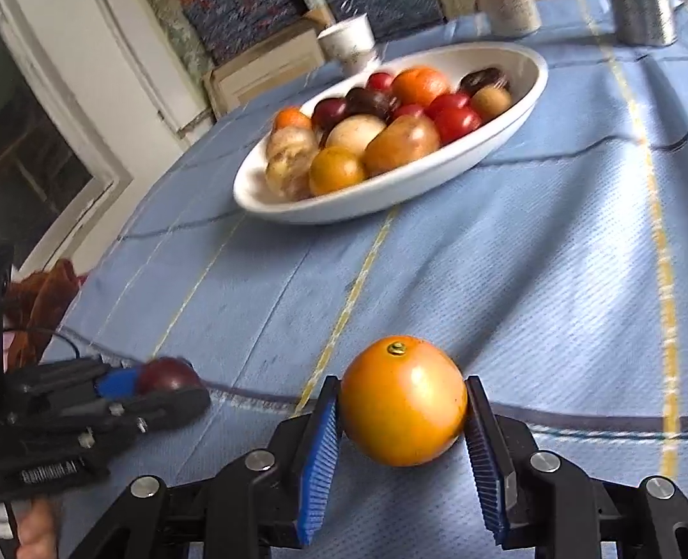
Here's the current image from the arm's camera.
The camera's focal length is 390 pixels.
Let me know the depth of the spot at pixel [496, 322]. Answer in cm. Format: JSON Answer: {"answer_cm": 14.9}
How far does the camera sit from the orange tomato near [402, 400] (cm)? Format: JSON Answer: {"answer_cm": 9.7}
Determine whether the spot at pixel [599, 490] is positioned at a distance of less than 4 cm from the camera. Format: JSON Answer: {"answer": false}
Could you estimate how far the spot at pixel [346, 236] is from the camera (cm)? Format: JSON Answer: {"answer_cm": 24.3}
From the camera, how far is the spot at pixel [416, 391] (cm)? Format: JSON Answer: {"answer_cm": 9.8}
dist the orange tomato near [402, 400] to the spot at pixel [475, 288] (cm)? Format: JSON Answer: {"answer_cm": 8.7}
